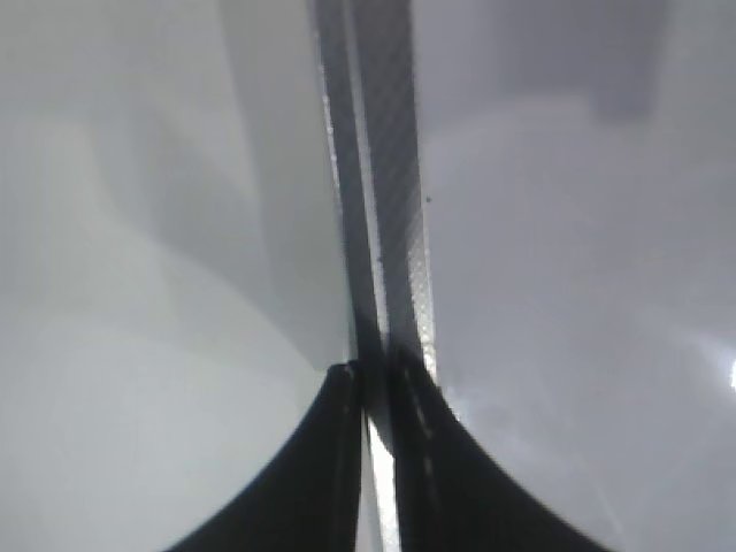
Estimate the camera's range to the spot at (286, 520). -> Around 67 millimeters.
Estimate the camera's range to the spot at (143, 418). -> Around 134 millimeters.
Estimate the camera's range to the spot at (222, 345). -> Around 128 millimeters.
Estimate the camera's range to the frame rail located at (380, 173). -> Around 105 millimeters.
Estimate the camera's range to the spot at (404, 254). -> Around 110 millimeters.
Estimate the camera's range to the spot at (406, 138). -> Around 103 millimeters.
